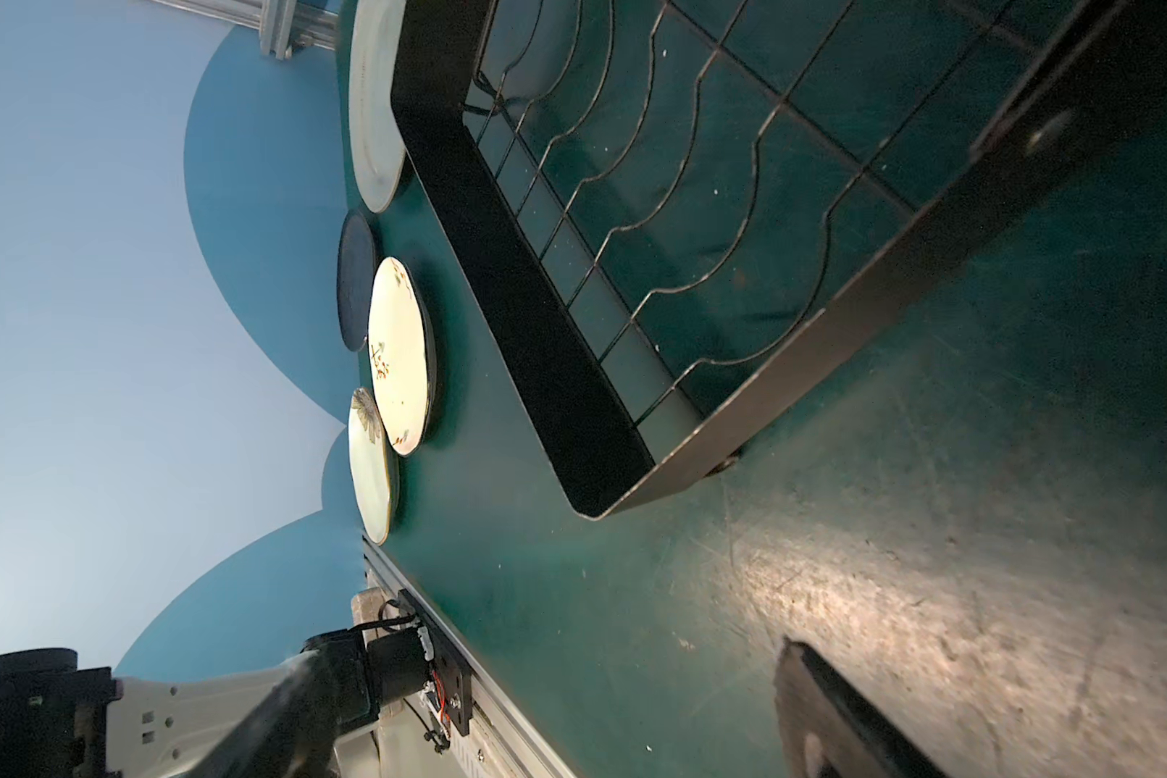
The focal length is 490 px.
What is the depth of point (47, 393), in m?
0.599
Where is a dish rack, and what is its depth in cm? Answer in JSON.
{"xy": [709, 179], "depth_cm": 20.3}
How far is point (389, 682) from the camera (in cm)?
50.2
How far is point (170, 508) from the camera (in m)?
0.673
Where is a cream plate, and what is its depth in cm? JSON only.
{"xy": [400, 354], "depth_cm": 55.2}
